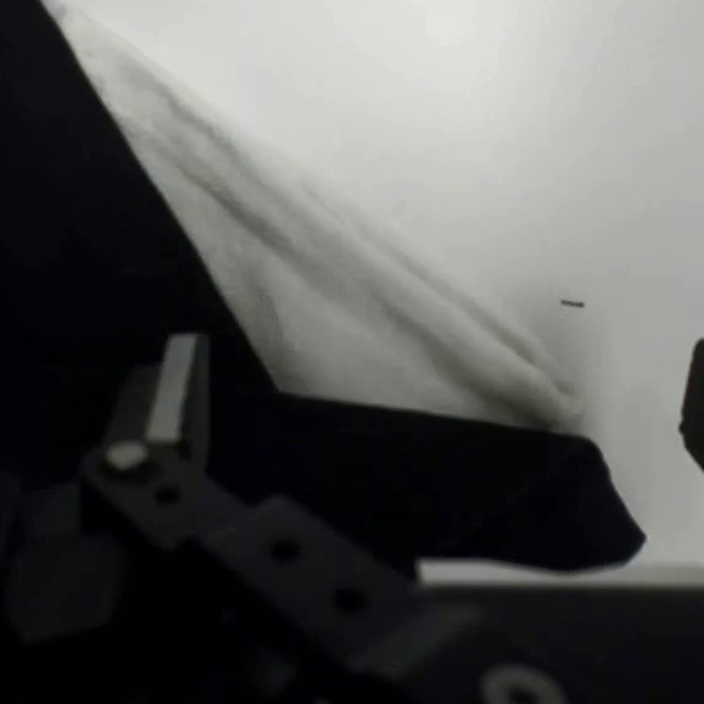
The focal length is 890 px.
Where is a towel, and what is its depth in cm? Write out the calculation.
Position in the image: (336, 317)
Edges: (243, 329), (337, 199)
Size in the image = sqrt((337 - 243)^2 + (329 - 199)^2) = 160 px
Actual size: about 3.7 cm
Depth = focal length * actual size / size in the image = 890 * 3.7 / 160 = 20.6 cm
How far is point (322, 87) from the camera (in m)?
0.20
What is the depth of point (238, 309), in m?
0.20
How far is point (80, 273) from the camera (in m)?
0.20
